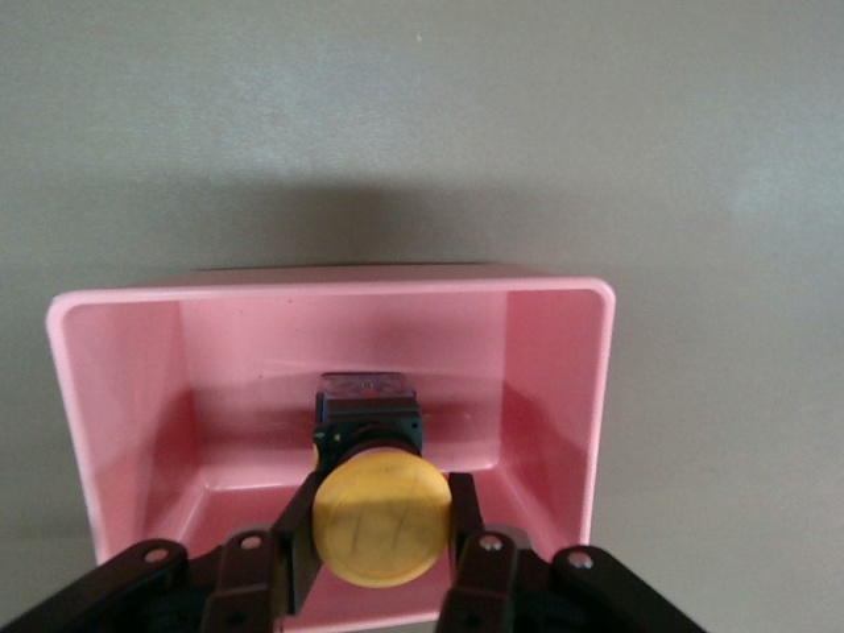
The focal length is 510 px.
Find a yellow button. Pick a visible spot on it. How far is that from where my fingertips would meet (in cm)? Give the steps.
Where the fingertips would meet: pixel (391, 504), depth ≈ 16.4 cm
Yellow button: pixel (383, 507), depth ≈ 13.1 cm
Forward = object depth − fingertip depth = 13.1 − 16.4 = -3.3 cm
Right of the fingertips ≈ 0.0 cm
Down from the fingertips ≈ -1.1 cm
Total distance = √(forward² + right² + down²) = √((-3.3)² + 0.0² + (-1.1)²) = 3.5 cm
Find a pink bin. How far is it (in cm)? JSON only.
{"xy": [189, 375], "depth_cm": 19.5}
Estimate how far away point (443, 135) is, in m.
0.191
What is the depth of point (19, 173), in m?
0.171
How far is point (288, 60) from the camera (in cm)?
17.5
